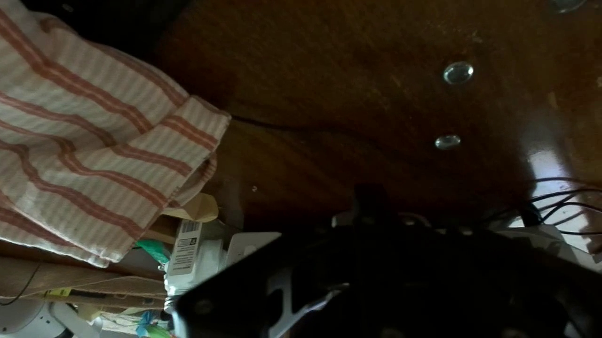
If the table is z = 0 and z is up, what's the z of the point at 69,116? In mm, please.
It's 58 mm up.
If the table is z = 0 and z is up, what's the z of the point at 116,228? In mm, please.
It's 91 mm up.
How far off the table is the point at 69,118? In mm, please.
It's 58 mm up.
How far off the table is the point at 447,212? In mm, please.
It's 0 mm up.
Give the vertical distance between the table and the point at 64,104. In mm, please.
Its height is 61 mm.
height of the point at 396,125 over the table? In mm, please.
Its height is 0 mm.
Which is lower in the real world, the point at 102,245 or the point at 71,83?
The point at 71,83 is lower.
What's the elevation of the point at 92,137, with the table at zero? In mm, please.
It's 55 mm up.
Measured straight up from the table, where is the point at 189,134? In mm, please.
It's 47 mm up.
